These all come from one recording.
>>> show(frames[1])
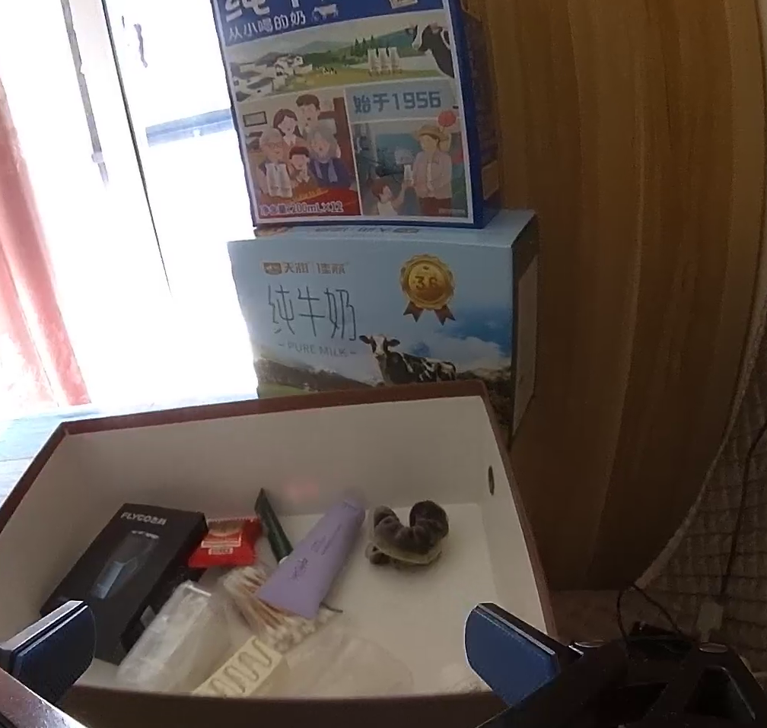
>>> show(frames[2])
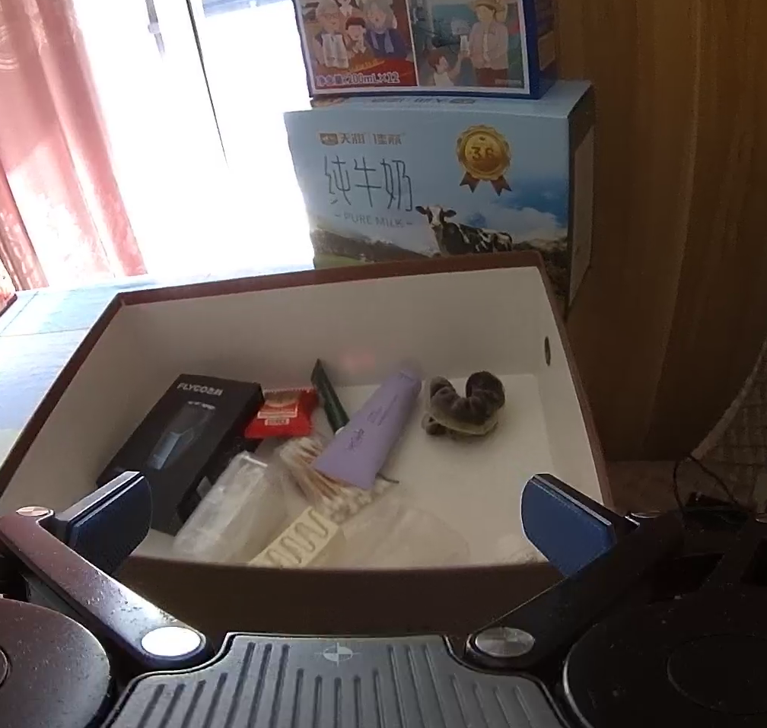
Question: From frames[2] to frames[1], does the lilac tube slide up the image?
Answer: No.

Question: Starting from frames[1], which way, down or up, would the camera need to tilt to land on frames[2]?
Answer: Down.

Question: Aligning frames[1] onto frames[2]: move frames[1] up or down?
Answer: Up.

